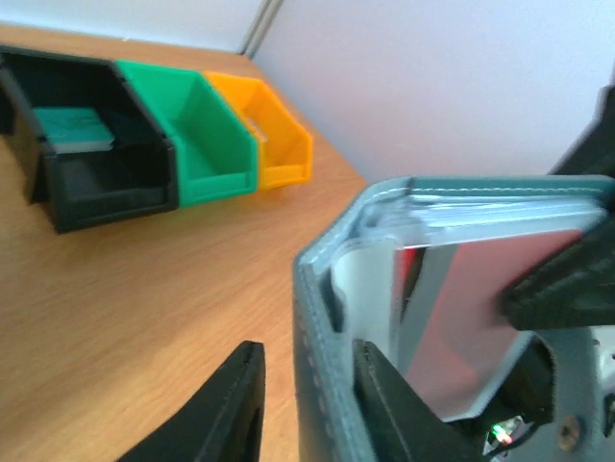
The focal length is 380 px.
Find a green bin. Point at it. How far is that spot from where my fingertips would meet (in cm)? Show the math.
Where the fingertips would meet: pixel (307, 361), depth: about 9.5 cm
Green bin: pixel (216, 148), depth: about 51.0 cm
Ahead = object depth - fingertip depth = 51.0 - 9.5 = 41.5 cm
Right of the fingertips: about -12.0 cm
Down from the fingertips: about -14.2 cm
Distance = sqrt(ahead^2 + right^2 + down^2) = sqrt(41.5^2 + (-12.0)^2 + (-14.2)^2) = 45.5 cm
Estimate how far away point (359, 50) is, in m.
0.732
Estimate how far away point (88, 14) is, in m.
0.567
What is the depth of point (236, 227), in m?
0.473
